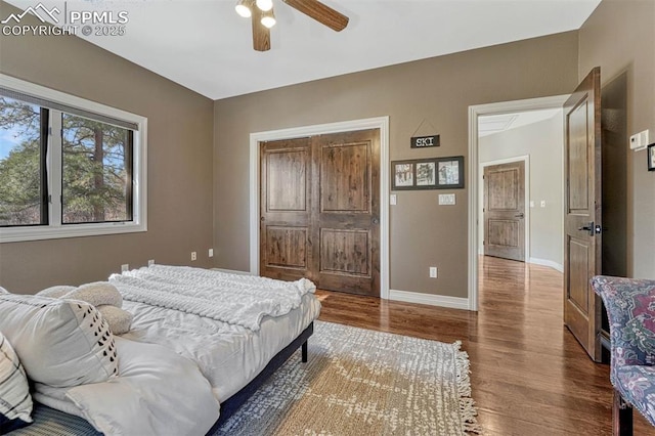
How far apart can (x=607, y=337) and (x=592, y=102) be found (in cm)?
162

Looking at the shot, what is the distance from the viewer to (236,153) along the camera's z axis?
4285 millimetres

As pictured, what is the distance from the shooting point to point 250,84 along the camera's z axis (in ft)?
12.7

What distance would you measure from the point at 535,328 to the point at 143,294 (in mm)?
3078

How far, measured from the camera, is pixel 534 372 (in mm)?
1880

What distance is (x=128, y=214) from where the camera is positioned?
11.2 feet

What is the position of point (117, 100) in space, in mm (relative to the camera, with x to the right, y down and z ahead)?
(-2302, -1283, 3156)

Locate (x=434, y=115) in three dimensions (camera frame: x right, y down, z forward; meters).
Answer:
(1.18, -1.13, 3.17)

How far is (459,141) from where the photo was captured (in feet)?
10.1

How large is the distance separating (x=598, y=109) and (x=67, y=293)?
10.7ft

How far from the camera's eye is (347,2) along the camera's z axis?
7.61 feet

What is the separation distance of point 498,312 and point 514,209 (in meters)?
3.81

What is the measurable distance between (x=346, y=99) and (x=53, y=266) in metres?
3.48

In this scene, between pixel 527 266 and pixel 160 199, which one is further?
pixel 527 266

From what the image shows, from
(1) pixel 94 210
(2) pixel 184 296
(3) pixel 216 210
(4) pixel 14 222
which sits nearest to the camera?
(2) pixel 184 296

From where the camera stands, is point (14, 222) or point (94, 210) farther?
point (94, 210)

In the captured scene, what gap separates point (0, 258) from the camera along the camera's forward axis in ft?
7.73

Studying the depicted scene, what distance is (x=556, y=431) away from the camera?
4.56 ft

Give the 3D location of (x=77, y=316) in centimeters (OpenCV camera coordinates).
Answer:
(-72, 29, 84)

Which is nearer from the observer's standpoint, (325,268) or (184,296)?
(184,296)

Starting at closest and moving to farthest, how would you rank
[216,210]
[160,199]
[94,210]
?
[94,210] → [160,199] → [216,210]

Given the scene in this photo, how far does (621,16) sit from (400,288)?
2859 mm

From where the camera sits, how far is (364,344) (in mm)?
2232
